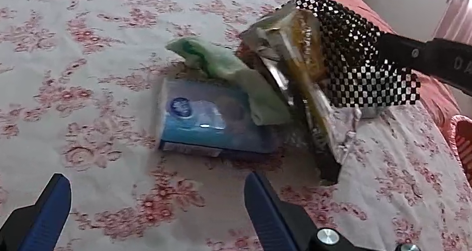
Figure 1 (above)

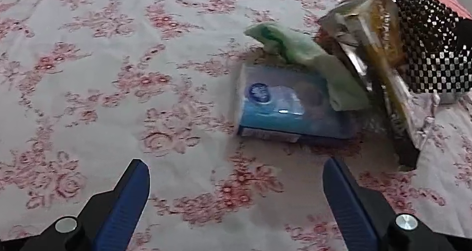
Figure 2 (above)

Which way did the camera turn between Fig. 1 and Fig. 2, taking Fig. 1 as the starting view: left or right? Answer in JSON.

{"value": "left"}

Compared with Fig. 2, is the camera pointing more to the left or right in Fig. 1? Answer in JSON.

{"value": "right"}

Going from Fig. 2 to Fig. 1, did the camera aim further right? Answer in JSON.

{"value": "yes"}

